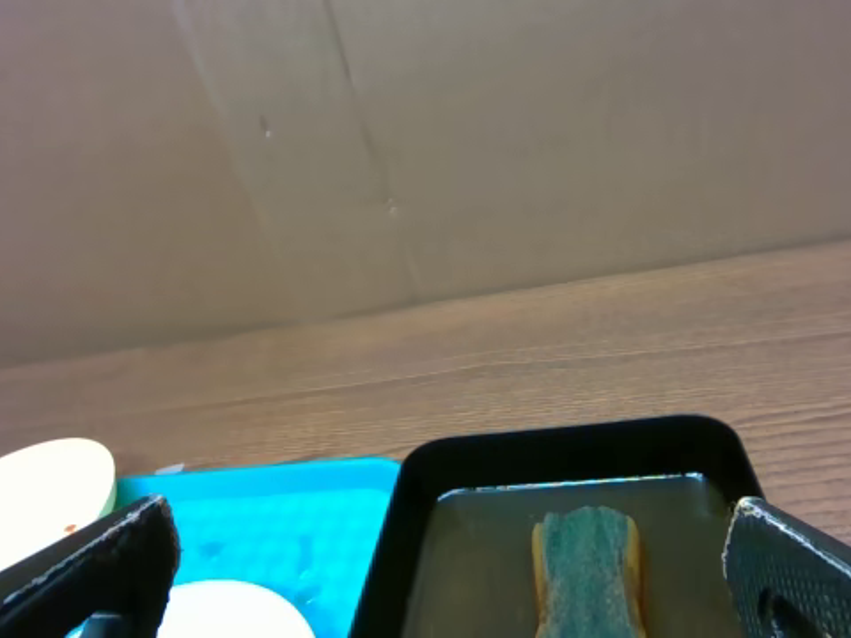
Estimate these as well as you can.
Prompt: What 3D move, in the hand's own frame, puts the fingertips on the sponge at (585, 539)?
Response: 6.6 centimeters to the right, 14.4 centimeters down, 13.8 centimeters forward

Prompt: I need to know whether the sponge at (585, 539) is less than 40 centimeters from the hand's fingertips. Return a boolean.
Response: true

